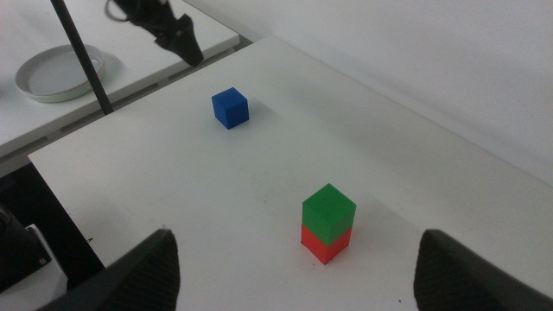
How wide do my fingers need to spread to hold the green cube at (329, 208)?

6.6 cm.

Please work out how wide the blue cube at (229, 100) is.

6.7 cm.

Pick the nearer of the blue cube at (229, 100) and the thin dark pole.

The thin dark pole.

